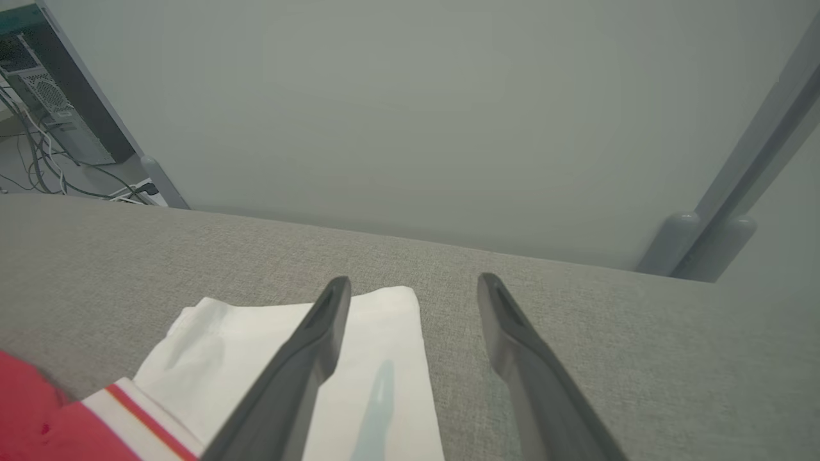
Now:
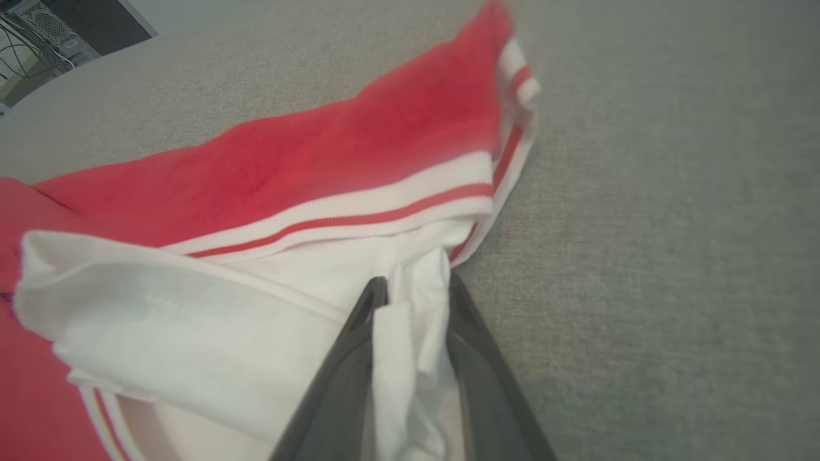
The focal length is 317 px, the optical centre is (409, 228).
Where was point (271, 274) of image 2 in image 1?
out of view
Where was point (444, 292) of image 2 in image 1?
moved
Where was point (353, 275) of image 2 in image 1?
out of view
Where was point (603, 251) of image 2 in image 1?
out of view
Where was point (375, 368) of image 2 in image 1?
moved
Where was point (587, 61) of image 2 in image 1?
out of view
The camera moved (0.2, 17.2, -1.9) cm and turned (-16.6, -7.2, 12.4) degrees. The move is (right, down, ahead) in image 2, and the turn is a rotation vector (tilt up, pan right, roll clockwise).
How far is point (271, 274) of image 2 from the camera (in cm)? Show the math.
Same point in image 1: out of view, so can't triangulate
Depth by eye ≈ 10.2 cm
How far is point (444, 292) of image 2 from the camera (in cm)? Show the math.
Same point in image 1: it moved, so can't triangulate
Depth by eye ≈ 8.0 cm
